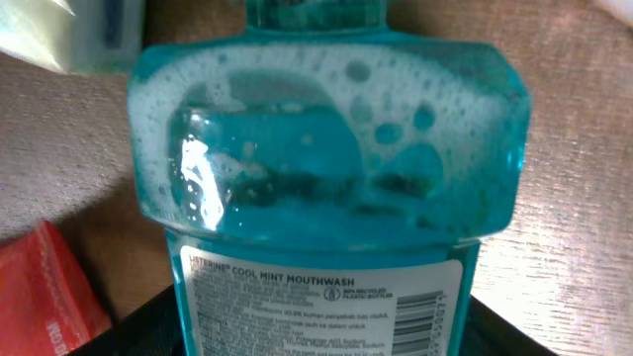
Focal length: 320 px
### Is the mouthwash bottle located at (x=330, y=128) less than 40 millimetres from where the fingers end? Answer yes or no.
No

